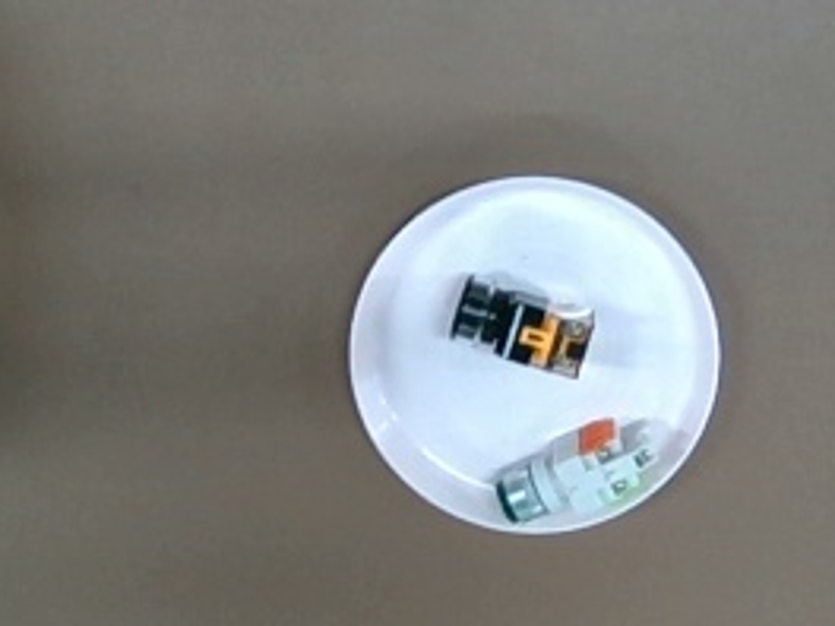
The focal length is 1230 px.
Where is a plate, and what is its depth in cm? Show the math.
Pixel: (450, 415)
Edges: (349, 355), (719, 355)
Apparent span = 719 - 349 = 370 px
Real span ~ 18.7 cm
Depth = focal length * real span / apparent span = 1230 * 18.7 / 370 = 62.2 cm
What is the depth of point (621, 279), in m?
0.617
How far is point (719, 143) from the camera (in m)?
0.609
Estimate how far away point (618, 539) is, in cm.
64.8
